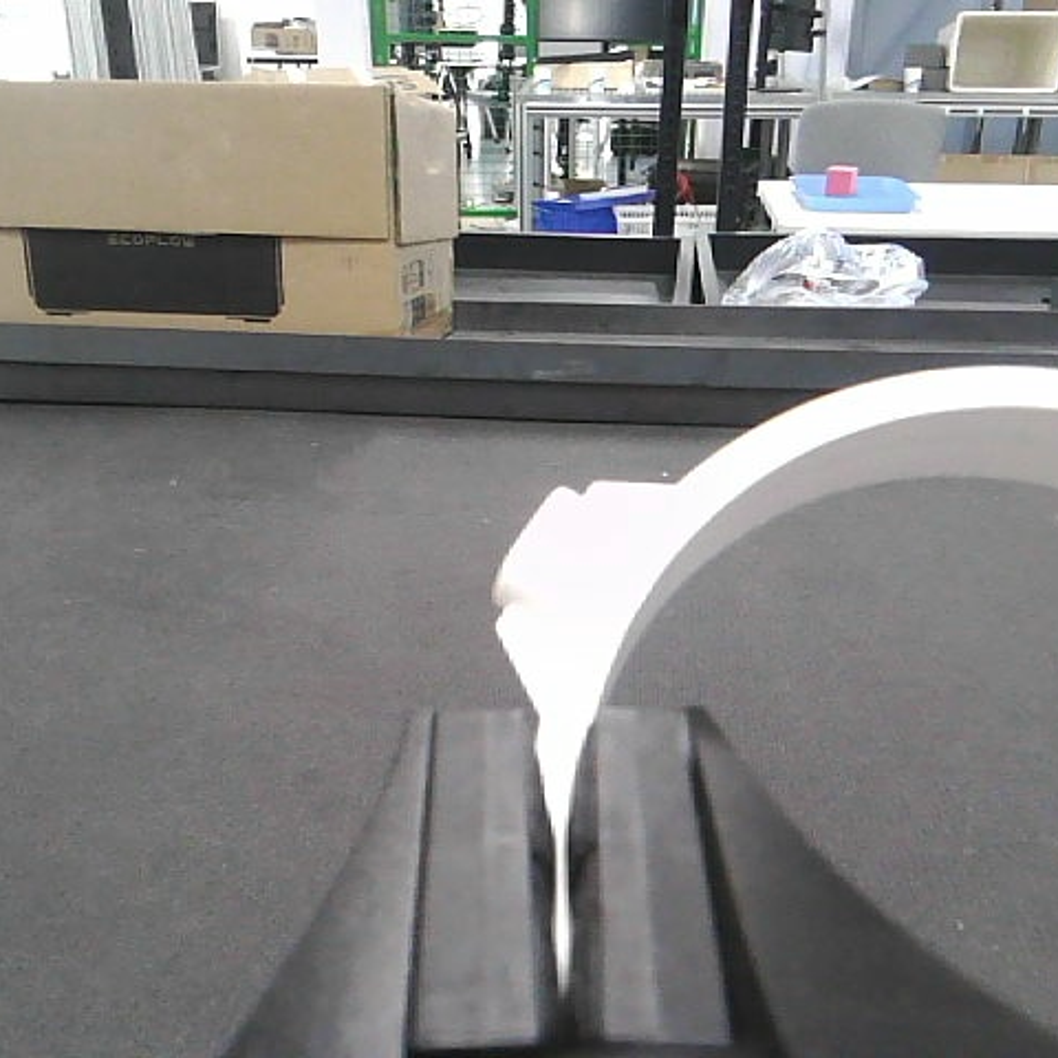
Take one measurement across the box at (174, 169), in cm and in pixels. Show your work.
Real span ~ 22.5 cm
Opposite edges: (174, 84), (174, 327)
Span in pixels = 327 - 84 = 243 px
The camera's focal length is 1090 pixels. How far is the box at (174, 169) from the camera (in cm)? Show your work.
Distance from the camera = focal length * real span / span in pixels = 1090 * 22.5 / 243 = 100.9 cm
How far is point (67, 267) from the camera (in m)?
1.070
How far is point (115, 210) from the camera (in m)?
1.041
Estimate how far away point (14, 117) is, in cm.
101.9
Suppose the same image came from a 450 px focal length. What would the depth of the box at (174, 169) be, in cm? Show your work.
Distance from the camera = focal length * real span / span in pixels = 450 * 22.5 / 243 = 41.7 cm
